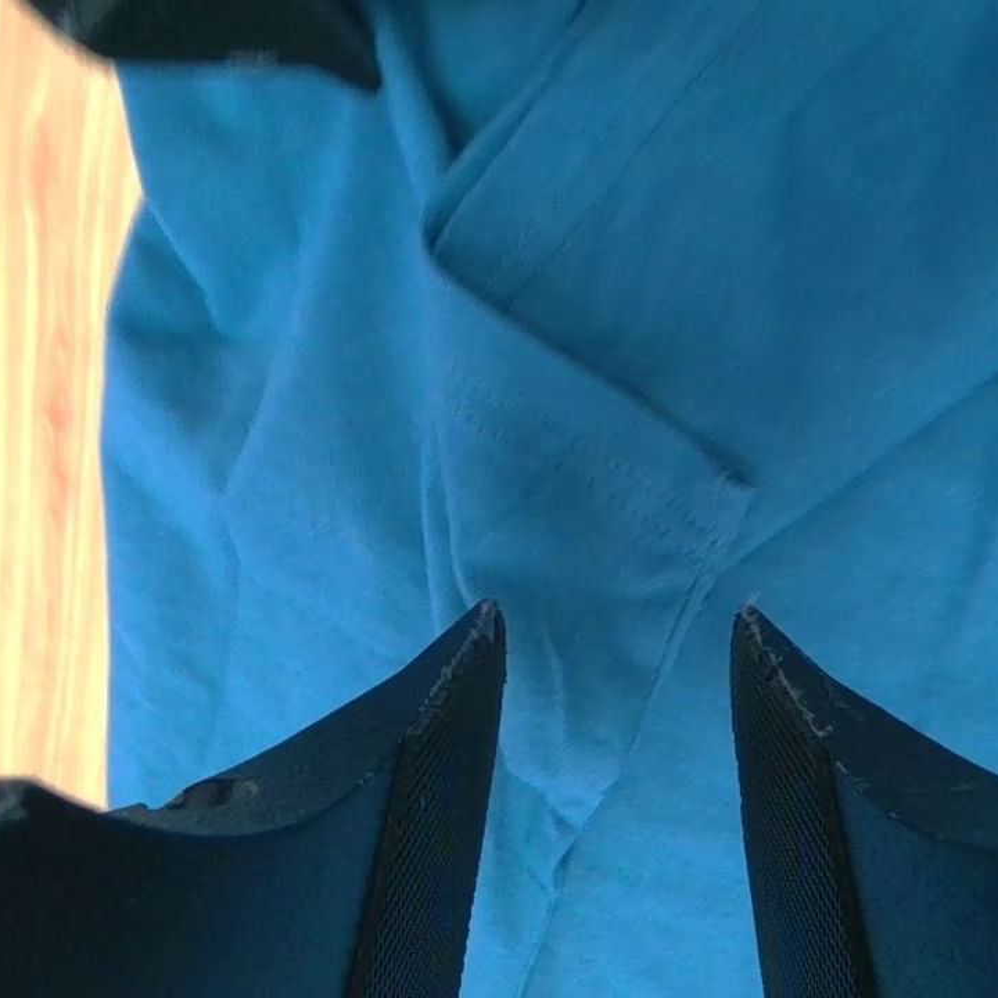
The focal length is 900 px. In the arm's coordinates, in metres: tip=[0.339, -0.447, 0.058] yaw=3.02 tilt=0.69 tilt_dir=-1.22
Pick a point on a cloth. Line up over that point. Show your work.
Cloth: at (918, 320)
Going straight down, the gripper lands at: (673, 564)
Error right in the picture: about 0.042 m
Error up in the picture: about 0.047 m
Picture right, in the arm's axes = (cos(yaw), sin(yaw)) = (cos(3.02), sin(3.02)) = (-0.993, 0.121)
Picture up, in the arm's axes = (-sin(yaw), cos(yaw)) = (-0.121, -0.993)
Move = error right * picture right + error up * picture up = 0.042 * (-0.993, 0.121) + 0.047 * (-0.121, -0.993) = (-0.047, -0.042) m
Target = tip + move = (0.339, -0.447) + (-0.047, -0.042) = (0.292, -0.489) m
Length of the move = sqrt((-0.047)^2 + (-0.042)^2) = 0.063 m
Lined up already (within 0.02 m)? 0.063 >= 0.02, so no
